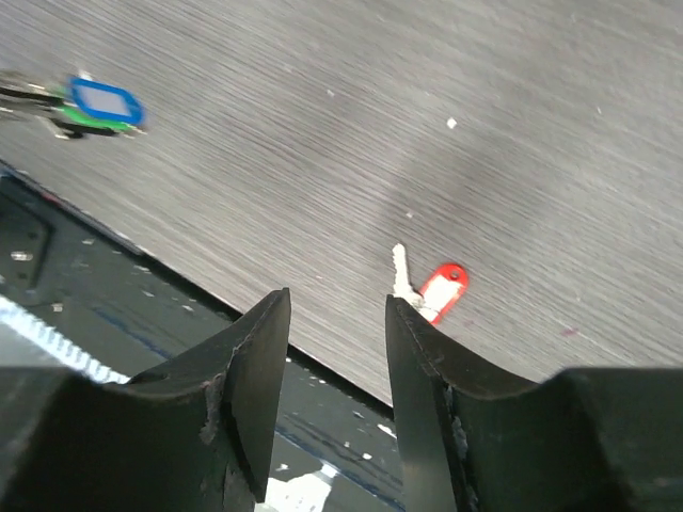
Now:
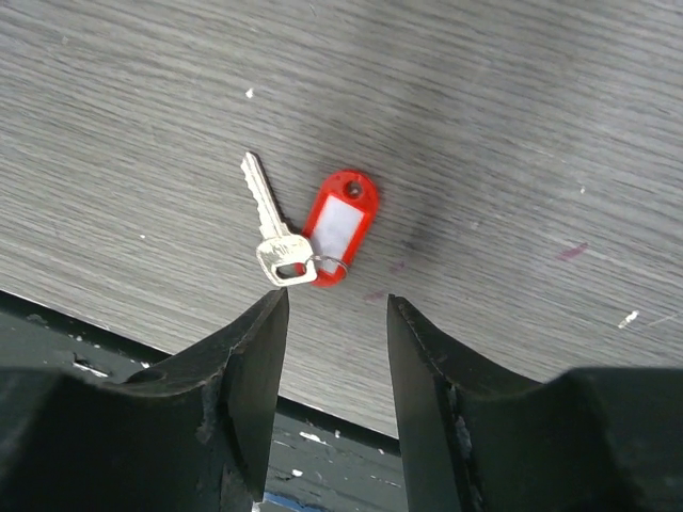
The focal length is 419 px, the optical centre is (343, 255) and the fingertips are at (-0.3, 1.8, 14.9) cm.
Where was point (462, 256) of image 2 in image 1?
[508, 323]
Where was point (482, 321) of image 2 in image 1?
[513, 364]
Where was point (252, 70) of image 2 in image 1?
[414, 204]
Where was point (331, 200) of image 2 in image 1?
[439, 277]
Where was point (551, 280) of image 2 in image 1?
[556, 346]
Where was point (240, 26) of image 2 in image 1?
[414, 183]
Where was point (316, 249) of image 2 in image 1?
[425, 303]
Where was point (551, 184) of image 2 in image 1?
[562, 292]
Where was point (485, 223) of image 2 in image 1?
[523, 307]
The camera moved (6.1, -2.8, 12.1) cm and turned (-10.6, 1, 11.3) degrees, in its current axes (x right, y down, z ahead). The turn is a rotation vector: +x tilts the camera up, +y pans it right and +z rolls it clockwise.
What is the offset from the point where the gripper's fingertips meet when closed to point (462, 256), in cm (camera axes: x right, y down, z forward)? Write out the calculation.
Match in image 1: (508, 323)
Lens distortion: small
Without the rotation = (508, 323) rotated by (10.6, -1, -11.3) degrees = (501, 213)
Parallax in y = 213 - 256 = -43 px
Pixels from centre = 213 - 255 = -42 px
Depth = (focal length × move down - pixels from centre × move ahead) / parallax = (419 × (-2.8) - (-42) × 12.1) / (-43) = (-1173.2 - (-508.2)) / (-43) = -665 / (-43) = 15.5 cm
Right of the camera = (x - centre x) × depth / focal length = (462 - 343) × 15.5 / 419 = 4.4 cm
Down from the camera = (y - centre y) × depth / focal length = (256 - 255) × 15.5 / 419 = 0.0 cm
From the fingertips = (right, down, depth) - fingertips = (4.4, 0.0, 15.5) - (-0.3, 1.8, 14.9) = (4.7, -1.8, 0.6) cm
Between the fingers? no
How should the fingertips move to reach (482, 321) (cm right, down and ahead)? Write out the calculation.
Match in image 1: (513, 364)
Lens distortion: small
Without the rotation = (513, 364) rotated by (10.6, -1, -11.3) degrees = (511, 251)
Parallax in y = 251 - 321 = -70 px
Pixels from centre = 251 - 255 = -4 px
Depth = (focal length × move down - pixels from centre × move ahead) / parallax = (419 × (-2.8) - (-4) × 12.1) / (-70) = (-1173.2 - (-48.4)) / (-70) = -1124.8 / (-70) = 16.1 cm
Right of the camera = (x - centre x) × depth / focal length = (482 - 343) × 16.1 / 419 = 5.3 cm
Down from the camera = (y - centre y) × depth / focal length = (321 - 255) × 16.1 / 419 = 2.5 cm
From the fingertips = (right, down, depth) - fingertips = (5.3, 2.5, 16.1) - (-0.3, 1.8, 14.9) = (5.6, 0.7, 1.2) cm
Between the fingers? no
